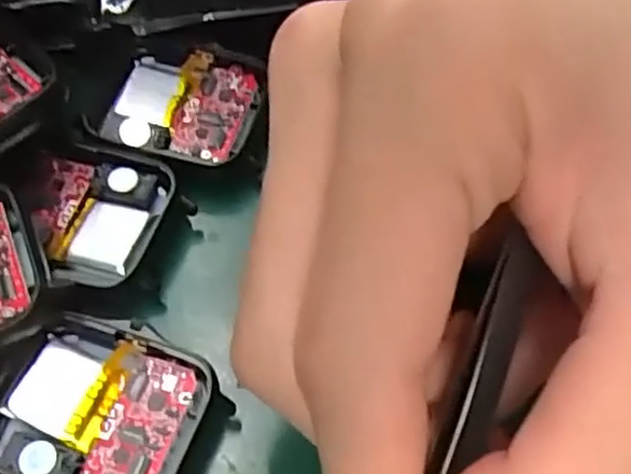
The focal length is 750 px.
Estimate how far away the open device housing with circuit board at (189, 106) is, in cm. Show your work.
Opposite edges: (109, 108), (263, 108)
Actual size ≈ 3.9 cm
Size in pixels = 263 − 109 = 154 px
Depth = focal length × actual size / size in pixels = 750 × 3.9 / 154 = 19.0 cm
